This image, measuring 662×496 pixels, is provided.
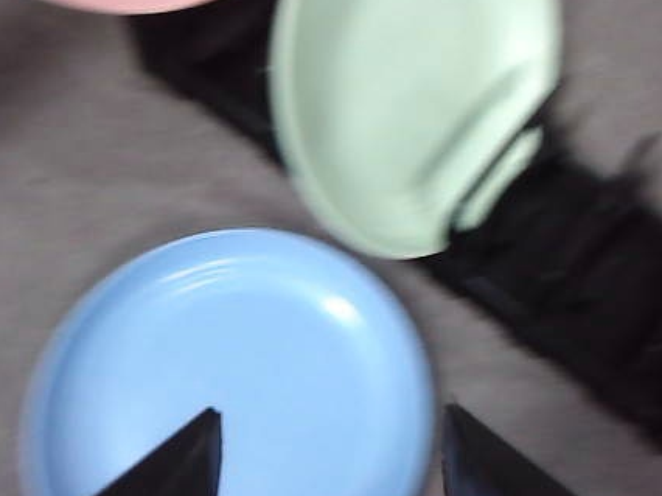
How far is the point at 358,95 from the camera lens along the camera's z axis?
37.2cm

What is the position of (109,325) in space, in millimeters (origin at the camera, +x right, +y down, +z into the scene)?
(-120, 42, 380)

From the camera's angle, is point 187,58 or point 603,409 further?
point 187,58

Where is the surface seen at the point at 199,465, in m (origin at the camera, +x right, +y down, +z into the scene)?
(-0.019, 0.032, 0.103)

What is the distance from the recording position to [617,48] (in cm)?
49.0

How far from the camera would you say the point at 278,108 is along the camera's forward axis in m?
0.318

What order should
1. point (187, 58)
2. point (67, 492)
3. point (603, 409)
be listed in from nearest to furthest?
point (67, 492) → point (603, 409) → point (187, 58)

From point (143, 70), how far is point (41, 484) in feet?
0.863

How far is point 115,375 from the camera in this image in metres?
0.377

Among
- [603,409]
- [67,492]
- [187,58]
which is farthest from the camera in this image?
[187,58]

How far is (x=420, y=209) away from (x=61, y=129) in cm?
23.1

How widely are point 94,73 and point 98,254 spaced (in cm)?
12.8

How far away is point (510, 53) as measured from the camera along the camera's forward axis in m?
0.429

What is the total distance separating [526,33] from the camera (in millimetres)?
424

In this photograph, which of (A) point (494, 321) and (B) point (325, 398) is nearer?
(B) point (325, 398)

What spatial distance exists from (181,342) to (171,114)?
6.08 inches

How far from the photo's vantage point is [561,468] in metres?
0.380

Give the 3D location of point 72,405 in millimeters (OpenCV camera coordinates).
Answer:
(-135, 82, 365)

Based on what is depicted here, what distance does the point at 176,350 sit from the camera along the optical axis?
15.24 inches

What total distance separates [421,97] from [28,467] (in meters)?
0.292

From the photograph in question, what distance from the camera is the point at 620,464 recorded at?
382mm

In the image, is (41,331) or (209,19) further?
(209,19)

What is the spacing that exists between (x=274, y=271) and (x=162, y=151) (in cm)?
11.4
